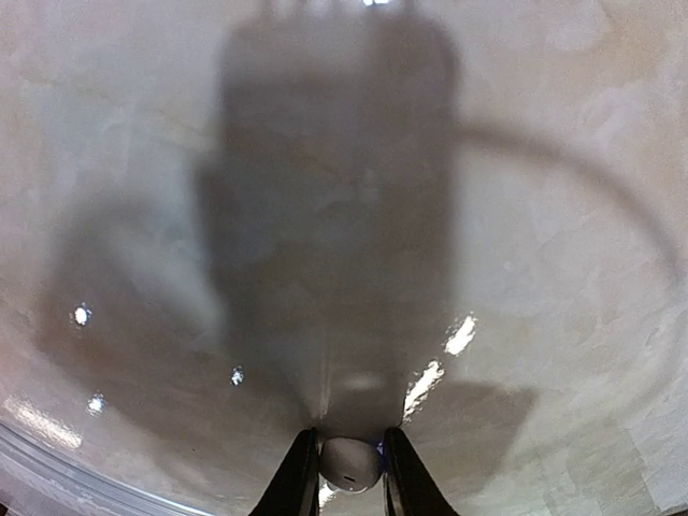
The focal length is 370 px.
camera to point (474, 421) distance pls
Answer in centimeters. 8.9 centimeters.
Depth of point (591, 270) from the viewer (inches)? 2.5 inches.
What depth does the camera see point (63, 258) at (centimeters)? 6.7 centimeters.
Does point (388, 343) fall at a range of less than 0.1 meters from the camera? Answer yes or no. Yes.
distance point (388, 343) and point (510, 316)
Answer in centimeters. 2.6 centimeters.
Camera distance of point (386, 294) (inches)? 2.7 inches.
